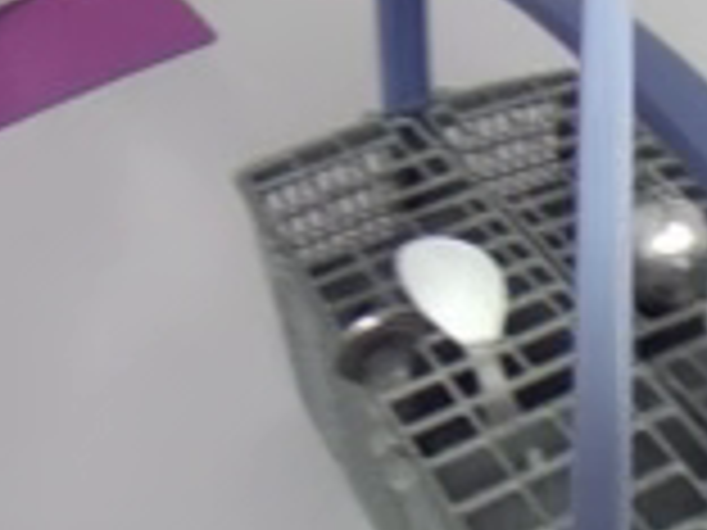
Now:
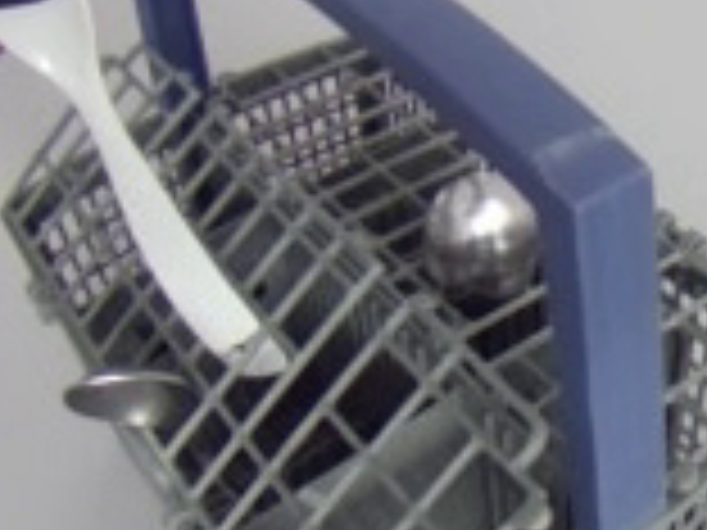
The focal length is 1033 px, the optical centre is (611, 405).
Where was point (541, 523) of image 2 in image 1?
[691, 481]
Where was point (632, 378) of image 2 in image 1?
out of view
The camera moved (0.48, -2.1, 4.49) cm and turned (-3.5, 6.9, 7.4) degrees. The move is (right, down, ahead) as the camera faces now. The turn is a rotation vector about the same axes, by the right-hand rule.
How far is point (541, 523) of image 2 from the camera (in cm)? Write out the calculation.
In image 1: (691, 481)
Lens distortion: small
Without the rotation = (691, 481) rotated by (3.5, -6.9, -7.4) degrees = (572, 415)
Shift in y = 415 − 523 = -108 px
Pixels from centre = 415 − 405 = 10 px
Depth = (focal length × move down − pixels from centre × move ahead) / shift = (1033 × (-2.1) − 10 × 4.49) / (-108) = (-2169.3 − 44.9) / (-108) = -2214.2 / (-108) = 20.5 cm
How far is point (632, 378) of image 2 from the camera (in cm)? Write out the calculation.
In image 1: out of view, so can't triangulate
Depth ≈ 18.4 cm
